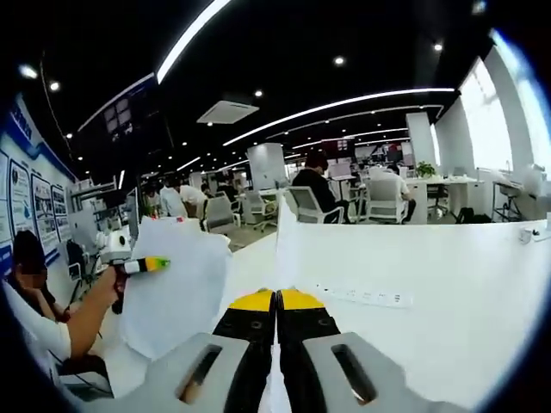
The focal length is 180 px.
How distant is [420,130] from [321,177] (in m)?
4.608

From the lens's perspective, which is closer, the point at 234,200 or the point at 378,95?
the point at 378,95

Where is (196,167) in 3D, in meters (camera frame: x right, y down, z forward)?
(-2.641, -1.399, 5.545)

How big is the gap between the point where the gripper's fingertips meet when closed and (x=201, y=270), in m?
0.236

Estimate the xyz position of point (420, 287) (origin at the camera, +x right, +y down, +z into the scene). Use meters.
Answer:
(0.376, 0.205, 0.325)

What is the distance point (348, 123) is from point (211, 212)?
17.210 feet

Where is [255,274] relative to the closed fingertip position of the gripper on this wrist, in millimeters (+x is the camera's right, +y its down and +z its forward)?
(-84, 175, 485)

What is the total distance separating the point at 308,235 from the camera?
3.044 ft

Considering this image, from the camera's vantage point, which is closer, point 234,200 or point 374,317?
point 374,317

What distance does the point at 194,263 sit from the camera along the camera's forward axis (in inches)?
11.96

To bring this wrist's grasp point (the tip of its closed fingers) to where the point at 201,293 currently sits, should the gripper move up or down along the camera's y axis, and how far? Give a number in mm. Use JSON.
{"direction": "down", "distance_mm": 102}

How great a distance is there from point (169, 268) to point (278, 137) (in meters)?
5.981

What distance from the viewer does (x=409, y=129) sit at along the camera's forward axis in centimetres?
388.0

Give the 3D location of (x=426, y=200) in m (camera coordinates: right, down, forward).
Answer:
(2.335, -0.141, 2.088)

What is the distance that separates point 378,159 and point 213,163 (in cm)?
557.1

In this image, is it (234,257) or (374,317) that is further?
(234,257)

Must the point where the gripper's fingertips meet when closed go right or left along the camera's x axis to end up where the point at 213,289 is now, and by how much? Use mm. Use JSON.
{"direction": "left", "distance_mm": 127}

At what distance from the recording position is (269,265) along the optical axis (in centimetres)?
66.4

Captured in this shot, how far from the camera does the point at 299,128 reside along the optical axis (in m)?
5.430

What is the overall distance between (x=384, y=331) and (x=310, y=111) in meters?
4.478

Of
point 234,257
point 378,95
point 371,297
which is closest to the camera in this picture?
point 371,297

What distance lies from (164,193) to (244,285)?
3226 millimetres

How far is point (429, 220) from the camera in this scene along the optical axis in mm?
2489

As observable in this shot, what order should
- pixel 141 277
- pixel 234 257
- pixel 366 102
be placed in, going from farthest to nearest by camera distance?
1. pixel 366 102
2. pixel 234 257
3. pixel 141 277

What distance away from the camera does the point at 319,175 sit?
1.846 meters

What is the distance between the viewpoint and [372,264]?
515 millimetres

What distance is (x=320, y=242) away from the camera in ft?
2.633
